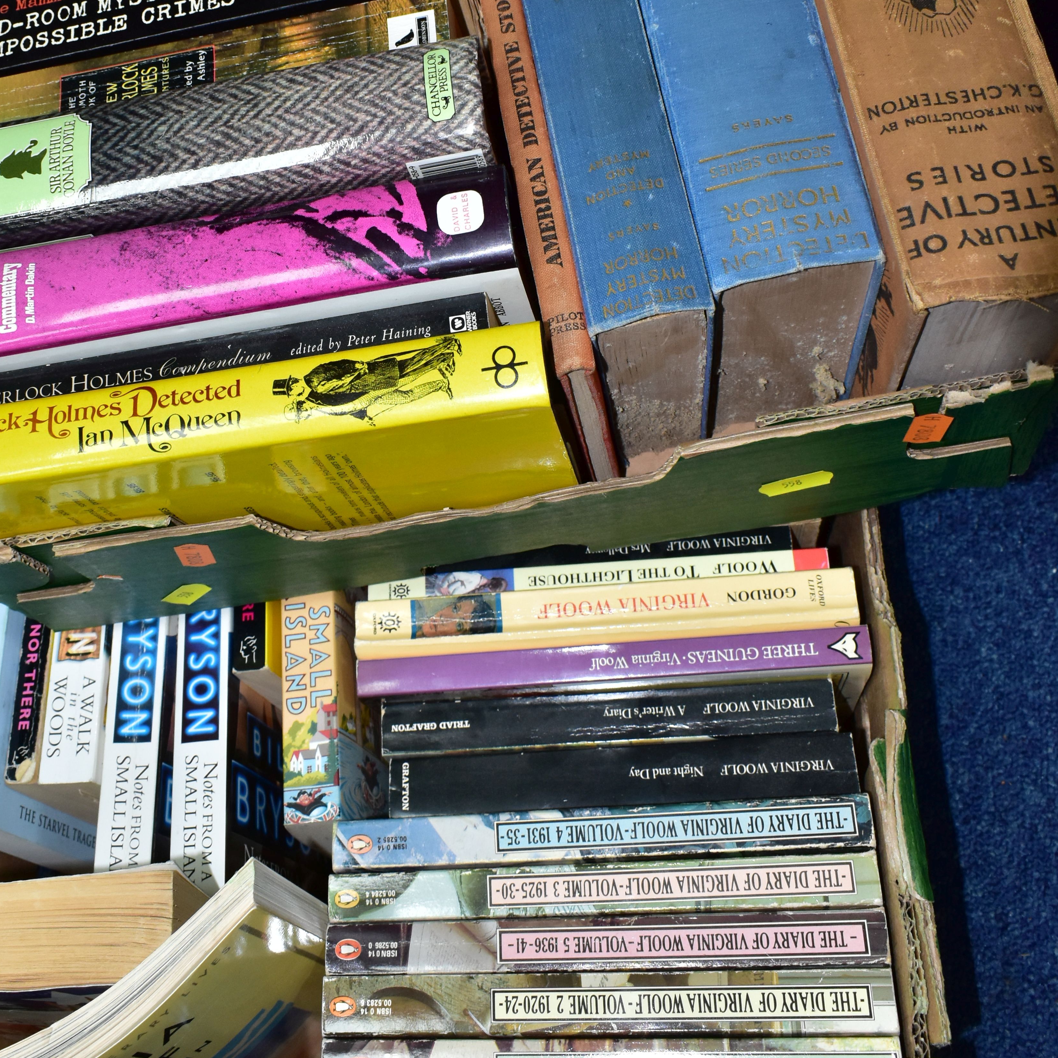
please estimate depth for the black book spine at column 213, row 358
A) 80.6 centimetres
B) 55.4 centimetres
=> B)
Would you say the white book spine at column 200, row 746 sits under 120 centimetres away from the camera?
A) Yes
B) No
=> A)
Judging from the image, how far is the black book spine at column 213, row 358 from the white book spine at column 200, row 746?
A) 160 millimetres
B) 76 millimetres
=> A)
